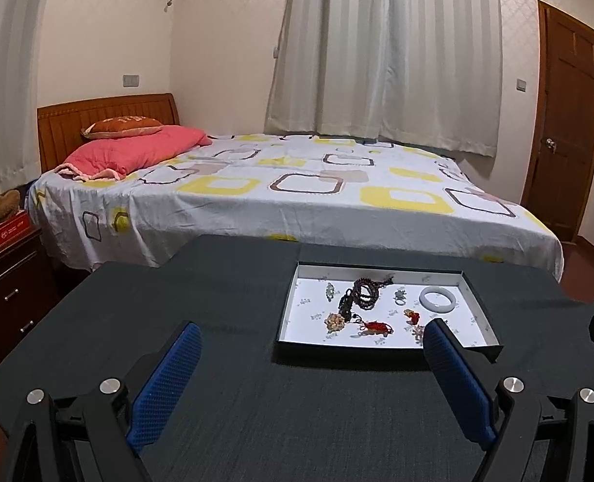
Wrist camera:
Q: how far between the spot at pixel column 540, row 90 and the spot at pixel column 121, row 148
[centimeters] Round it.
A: roughly 273cm
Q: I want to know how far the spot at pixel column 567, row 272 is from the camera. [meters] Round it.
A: Its depth is about 1.48m.
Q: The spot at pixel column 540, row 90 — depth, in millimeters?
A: Around 1469mm.
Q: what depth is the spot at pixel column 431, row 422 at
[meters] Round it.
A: Roughly 0.28m.
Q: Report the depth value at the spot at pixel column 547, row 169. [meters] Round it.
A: Close to 1.69m.
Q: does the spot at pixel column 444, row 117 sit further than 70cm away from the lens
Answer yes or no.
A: yes
